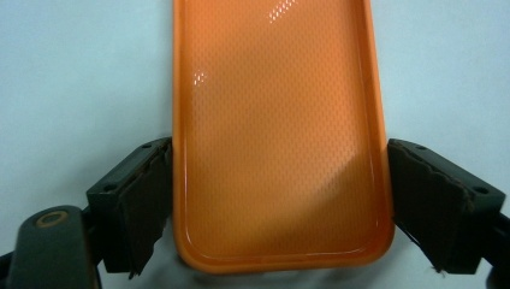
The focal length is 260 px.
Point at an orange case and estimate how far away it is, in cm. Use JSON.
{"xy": [282, 200], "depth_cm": 8.8}
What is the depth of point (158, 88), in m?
0.105
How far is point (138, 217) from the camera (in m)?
0.067
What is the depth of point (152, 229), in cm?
7.4
